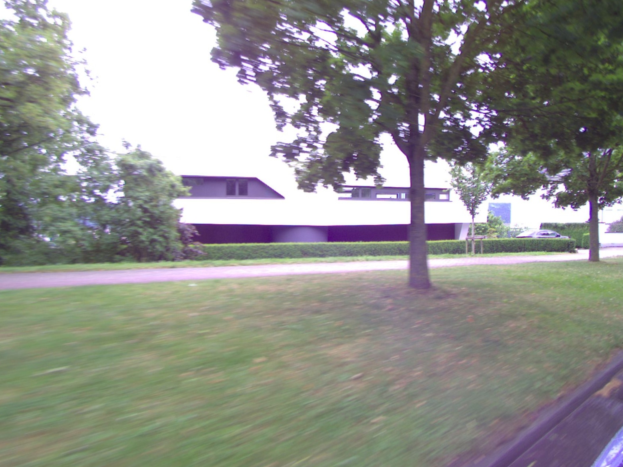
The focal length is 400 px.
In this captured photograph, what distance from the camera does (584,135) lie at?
6852 mm

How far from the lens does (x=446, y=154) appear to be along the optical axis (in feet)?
28.9

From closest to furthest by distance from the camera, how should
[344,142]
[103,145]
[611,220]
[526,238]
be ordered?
[344,142] < [103,145] < [526,238] < [611,220]

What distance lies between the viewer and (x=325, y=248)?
2400 centimetres

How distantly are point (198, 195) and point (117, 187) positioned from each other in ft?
34.4

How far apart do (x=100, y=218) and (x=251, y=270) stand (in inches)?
284

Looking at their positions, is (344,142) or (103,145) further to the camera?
(103,145)

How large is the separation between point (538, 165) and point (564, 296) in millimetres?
10044

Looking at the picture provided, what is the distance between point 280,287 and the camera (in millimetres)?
7266

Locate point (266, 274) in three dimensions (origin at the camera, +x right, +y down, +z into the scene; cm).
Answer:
(-119, 105, 1057)

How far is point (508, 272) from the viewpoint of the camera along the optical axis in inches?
404

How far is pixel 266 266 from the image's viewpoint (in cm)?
1220

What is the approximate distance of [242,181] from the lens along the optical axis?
108 feet

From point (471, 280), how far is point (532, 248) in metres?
20.1

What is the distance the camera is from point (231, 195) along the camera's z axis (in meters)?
28.4

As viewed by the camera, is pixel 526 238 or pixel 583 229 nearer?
pixel 526 238

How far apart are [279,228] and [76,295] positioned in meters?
23.7

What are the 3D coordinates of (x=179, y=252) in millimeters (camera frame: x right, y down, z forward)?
(-6004, 824, 18268)

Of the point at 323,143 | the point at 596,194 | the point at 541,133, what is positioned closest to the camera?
the point at 323,143

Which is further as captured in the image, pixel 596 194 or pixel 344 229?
pixel 344 229

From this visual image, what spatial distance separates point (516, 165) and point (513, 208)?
36.4 m

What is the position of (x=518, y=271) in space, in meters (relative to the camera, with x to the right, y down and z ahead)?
(5.65, 0.98, 10.69)

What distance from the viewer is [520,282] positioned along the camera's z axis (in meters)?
8.28
